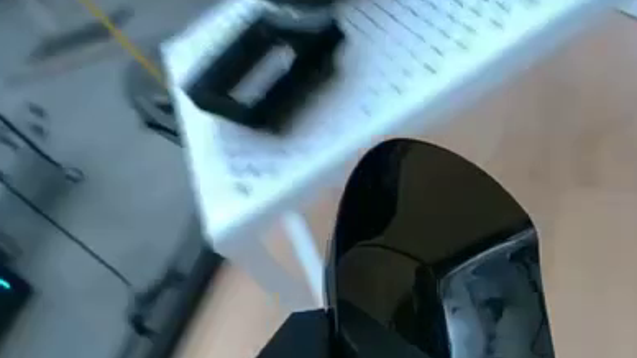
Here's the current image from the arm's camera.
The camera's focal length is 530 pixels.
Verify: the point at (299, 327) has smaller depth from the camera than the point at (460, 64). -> Yes.
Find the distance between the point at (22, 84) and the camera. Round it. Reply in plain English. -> 439 centimetres or so.
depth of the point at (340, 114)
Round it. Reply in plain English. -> It's roughly 24 centimetres from the lens.
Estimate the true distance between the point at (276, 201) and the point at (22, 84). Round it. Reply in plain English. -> Roughly 493 centimetres in a straight line.
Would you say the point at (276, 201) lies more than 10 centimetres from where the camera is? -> Yes.
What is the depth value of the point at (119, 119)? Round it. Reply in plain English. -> 298 centimetres from the camera.
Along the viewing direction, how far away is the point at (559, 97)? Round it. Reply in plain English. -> That's 40 centimetres.
